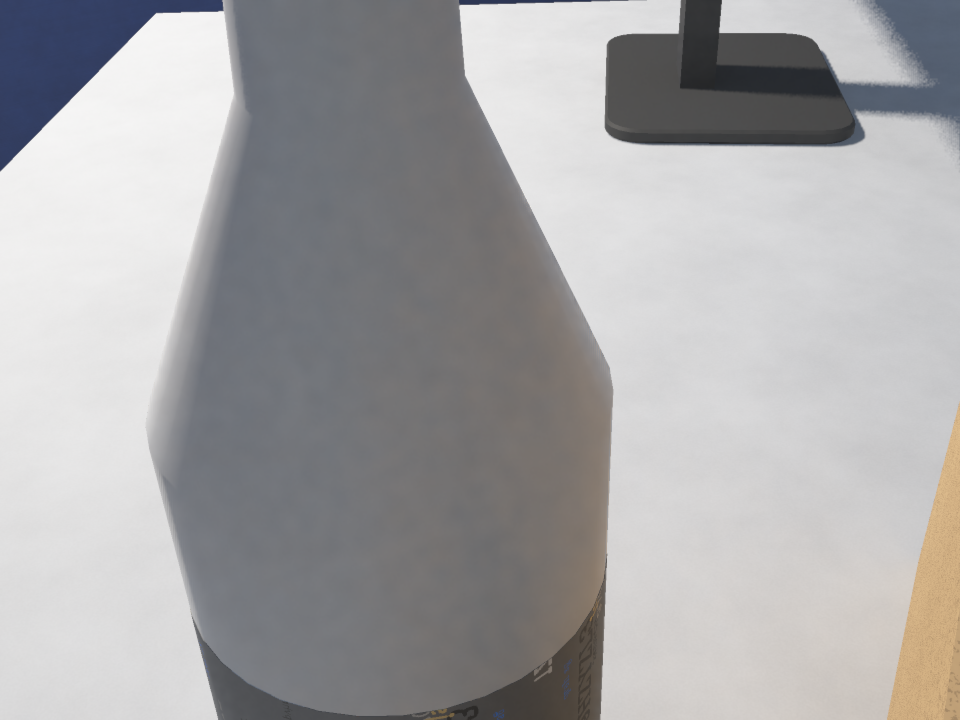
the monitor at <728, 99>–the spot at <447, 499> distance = 685mm.
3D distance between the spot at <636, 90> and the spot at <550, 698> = 675mm.
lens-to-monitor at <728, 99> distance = 775mm.
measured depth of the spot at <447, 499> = 148mm.
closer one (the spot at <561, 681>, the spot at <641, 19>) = The spot at <561, 681>.
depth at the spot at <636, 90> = 797mm.
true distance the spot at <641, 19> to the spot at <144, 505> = 711mm.
